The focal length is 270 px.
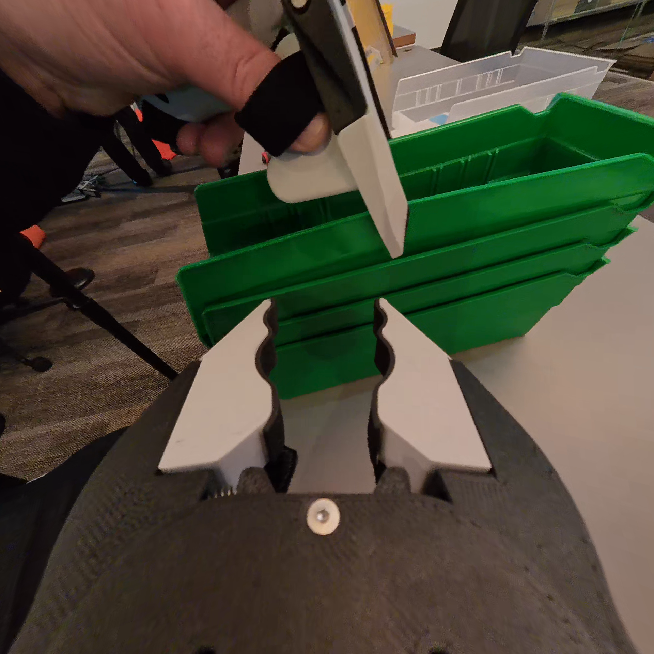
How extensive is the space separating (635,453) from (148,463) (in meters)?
0.323

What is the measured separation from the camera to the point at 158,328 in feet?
4.425

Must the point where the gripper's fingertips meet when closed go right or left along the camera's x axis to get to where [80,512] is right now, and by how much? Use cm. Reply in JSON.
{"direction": "left", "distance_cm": 4.8}

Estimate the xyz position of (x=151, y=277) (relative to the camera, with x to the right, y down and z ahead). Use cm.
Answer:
(-104.1, -29.4, 162.7)

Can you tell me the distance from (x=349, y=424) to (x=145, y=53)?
0.870 feet

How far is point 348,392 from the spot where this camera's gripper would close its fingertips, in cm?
15.1

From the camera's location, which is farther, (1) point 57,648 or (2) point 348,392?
(2) point 348,392

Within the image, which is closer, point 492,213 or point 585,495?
point 492,213

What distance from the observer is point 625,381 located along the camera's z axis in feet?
0.805

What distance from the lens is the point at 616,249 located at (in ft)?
1.119

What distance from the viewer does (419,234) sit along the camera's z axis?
0.493ft

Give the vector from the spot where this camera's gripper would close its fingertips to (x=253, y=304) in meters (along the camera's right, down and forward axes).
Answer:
(-0.042, 0.002, 0.003)

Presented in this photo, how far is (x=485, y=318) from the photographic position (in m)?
0.229

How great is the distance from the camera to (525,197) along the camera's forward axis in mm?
143

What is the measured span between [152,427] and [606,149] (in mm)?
291

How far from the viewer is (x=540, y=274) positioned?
0.197 m

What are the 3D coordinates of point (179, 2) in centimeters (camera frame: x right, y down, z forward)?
(-5.1, -11.2, 9.4)

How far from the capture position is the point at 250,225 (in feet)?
0.714

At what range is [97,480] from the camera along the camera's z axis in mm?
58

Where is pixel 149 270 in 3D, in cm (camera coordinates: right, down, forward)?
(-108.7, -34.6, 167.6)

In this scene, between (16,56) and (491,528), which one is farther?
(16,56)

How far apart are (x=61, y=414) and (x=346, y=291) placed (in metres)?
1.509

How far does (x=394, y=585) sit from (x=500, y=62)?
0.874 metres

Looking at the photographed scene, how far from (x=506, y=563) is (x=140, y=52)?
18.4 centimetres

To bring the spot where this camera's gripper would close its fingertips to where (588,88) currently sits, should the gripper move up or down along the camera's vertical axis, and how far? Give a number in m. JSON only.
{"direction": "up", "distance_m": 0.389}

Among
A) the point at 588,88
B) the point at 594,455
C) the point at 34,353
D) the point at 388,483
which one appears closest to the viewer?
the point at 388,483

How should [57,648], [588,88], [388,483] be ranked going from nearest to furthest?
[57,648] < [388,483] < [588,88]
